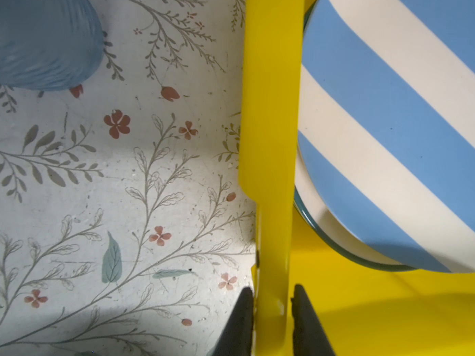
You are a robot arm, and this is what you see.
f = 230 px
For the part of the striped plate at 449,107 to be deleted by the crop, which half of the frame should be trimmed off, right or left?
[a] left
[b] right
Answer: [b] right
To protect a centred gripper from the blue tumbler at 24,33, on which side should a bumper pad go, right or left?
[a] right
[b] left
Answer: [b] left
